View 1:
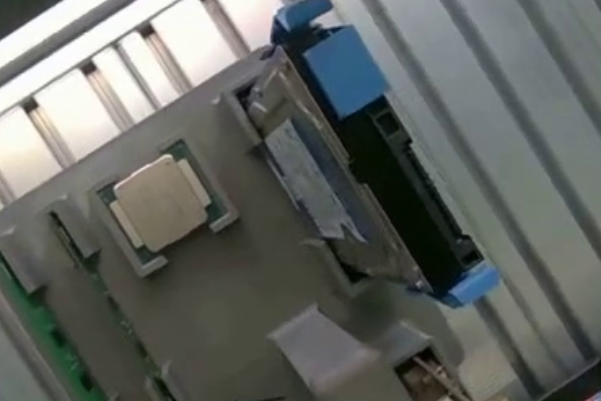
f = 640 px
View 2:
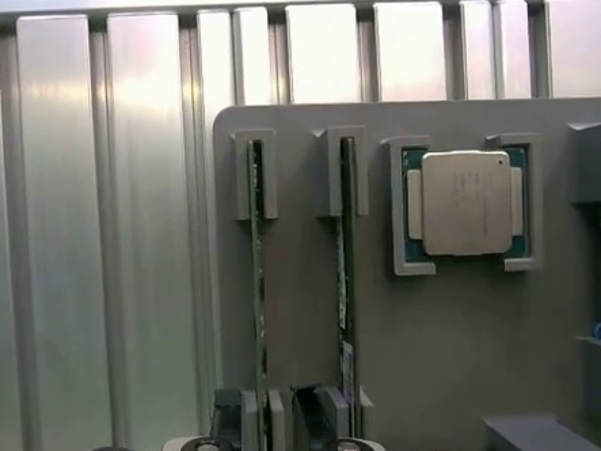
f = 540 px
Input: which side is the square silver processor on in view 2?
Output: right
